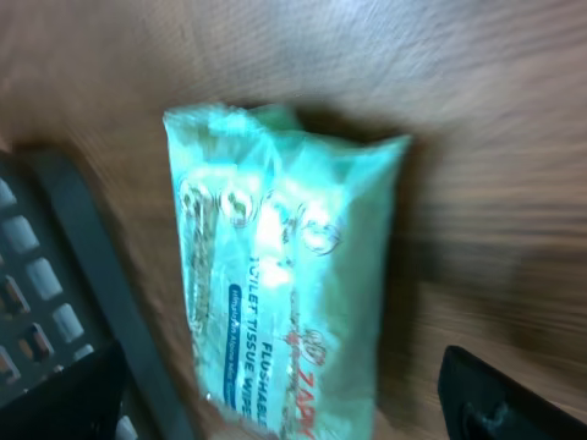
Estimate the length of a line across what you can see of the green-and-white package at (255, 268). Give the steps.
Actual size: about 6.6 cm
Opposite edges: (182, 260), (382, 284)
Size in pixels = sqrt((382 - 182)^2 + (284 - 260)^2) = 201 px
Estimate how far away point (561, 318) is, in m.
0.093
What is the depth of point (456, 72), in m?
0.087
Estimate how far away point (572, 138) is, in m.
0.077
